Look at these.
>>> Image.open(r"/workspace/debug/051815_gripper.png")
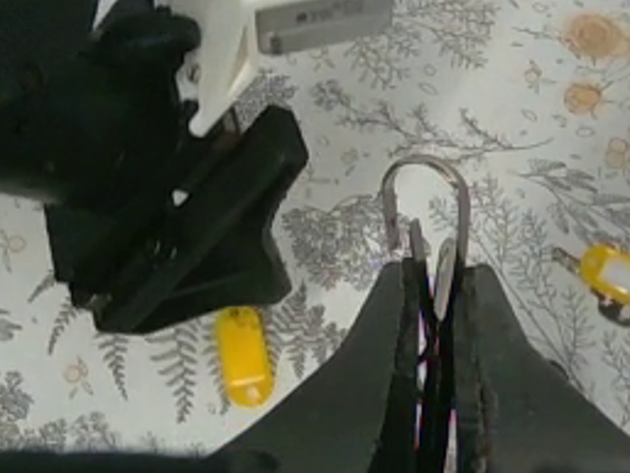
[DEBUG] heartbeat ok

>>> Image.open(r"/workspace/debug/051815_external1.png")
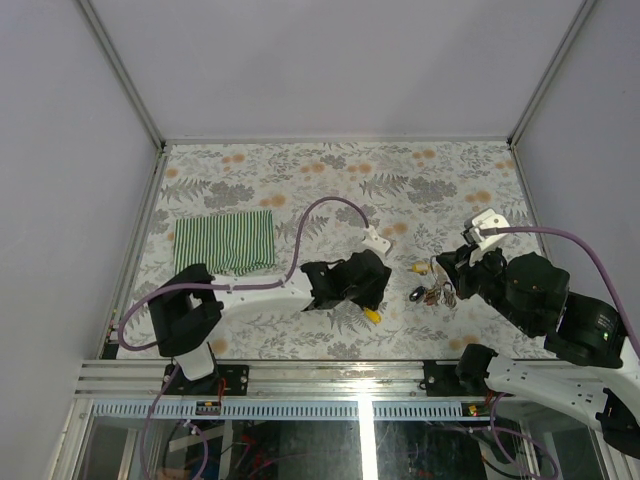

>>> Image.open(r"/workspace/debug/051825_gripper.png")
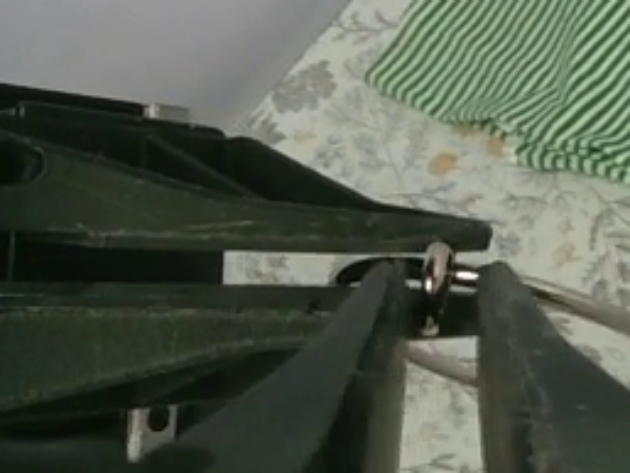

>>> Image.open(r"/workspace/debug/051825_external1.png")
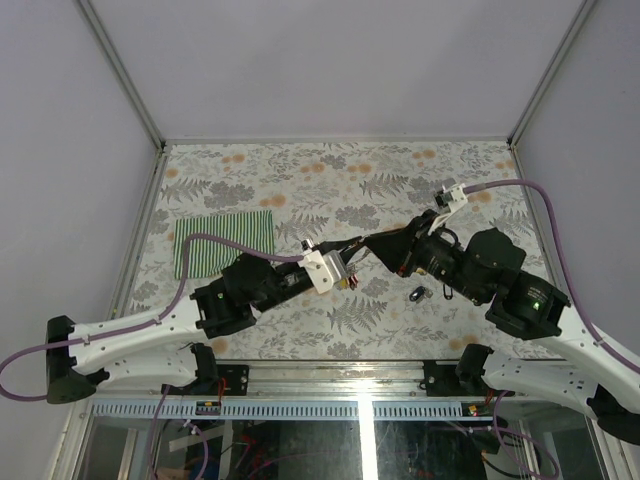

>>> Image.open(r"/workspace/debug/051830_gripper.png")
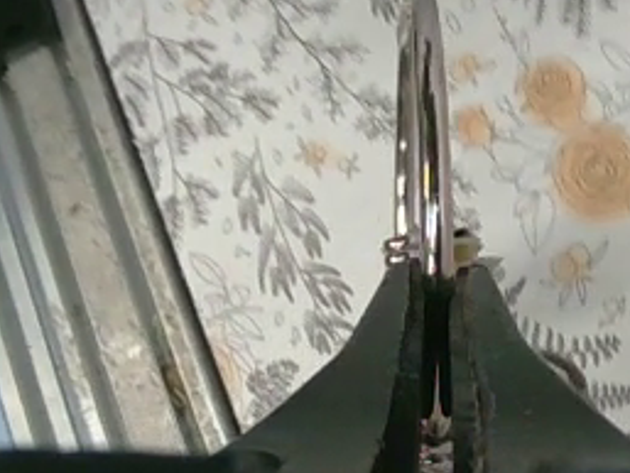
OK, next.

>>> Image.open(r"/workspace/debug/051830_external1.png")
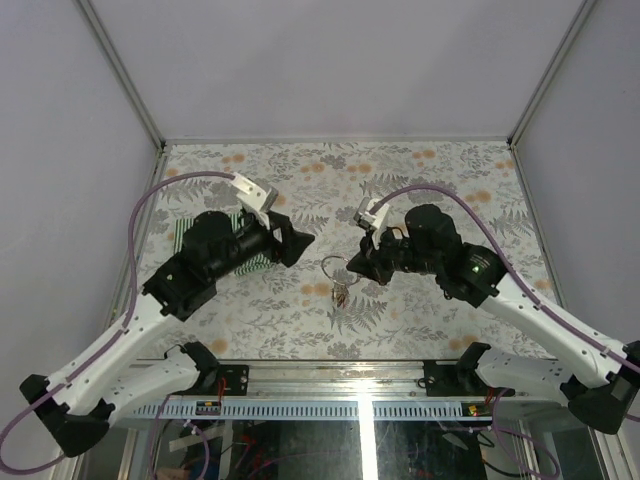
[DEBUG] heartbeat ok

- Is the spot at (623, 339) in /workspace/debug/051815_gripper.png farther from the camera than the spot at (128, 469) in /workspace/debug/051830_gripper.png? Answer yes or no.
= Yes
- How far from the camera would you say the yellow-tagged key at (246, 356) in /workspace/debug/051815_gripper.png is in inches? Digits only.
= 18.3
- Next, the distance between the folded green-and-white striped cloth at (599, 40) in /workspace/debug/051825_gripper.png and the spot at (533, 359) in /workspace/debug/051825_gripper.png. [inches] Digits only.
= 22.2
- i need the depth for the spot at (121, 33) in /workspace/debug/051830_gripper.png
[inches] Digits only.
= 18.1
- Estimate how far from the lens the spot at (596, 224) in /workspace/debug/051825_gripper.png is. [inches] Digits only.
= 22.5
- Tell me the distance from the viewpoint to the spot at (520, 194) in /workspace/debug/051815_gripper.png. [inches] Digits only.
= 19.1
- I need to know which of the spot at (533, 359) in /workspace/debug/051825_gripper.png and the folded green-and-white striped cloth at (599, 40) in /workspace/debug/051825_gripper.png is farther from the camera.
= folded green-and-white striped cloth at (599, 40) in /workspace/debug/051825_gripper.png
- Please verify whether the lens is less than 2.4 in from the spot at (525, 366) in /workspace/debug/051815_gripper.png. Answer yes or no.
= No
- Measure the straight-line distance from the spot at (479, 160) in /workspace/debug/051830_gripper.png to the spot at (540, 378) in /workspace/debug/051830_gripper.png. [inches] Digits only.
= 12.4
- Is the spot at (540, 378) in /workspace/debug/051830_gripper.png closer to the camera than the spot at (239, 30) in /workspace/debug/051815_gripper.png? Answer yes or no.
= Yes
